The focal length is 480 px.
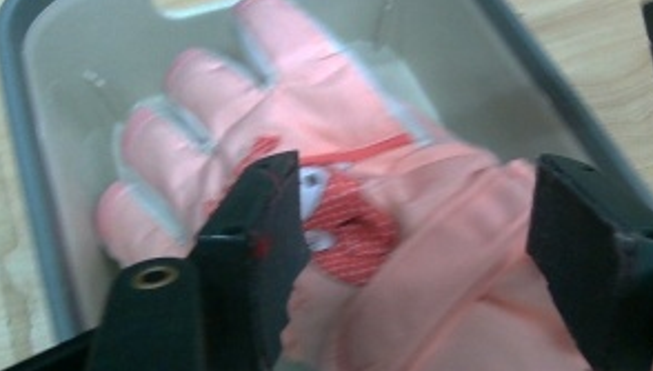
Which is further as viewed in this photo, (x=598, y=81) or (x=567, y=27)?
(x=567, y=27)

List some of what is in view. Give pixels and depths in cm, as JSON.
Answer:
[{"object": "pink glove", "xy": [347, 185], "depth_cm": 12.6}, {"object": "grey bin", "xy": [25, 132], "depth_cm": 17.0}]

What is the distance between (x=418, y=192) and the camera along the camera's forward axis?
0.12 metres

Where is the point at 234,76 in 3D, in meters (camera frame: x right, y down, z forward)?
(-0.030, -0.036, 0.164)

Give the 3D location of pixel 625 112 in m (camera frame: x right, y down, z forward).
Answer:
(0.192, -0.047, 0.291)

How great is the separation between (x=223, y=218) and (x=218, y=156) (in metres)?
0.07

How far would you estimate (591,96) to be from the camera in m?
0.30

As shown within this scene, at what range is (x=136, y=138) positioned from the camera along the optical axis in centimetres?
18.2

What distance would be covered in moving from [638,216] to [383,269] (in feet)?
0.19

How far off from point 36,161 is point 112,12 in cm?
8.8

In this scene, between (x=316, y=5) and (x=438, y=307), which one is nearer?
(x=438, y=307)

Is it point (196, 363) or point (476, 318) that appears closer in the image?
point (196, 363)

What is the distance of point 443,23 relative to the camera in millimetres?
246

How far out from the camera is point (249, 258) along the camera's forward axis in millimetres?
72

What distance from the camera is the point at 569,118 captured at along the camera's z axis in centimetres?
18.5

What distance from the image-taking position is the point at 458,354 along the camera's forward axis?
10.2 centimetres

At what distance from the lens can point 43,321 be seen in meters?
0.23
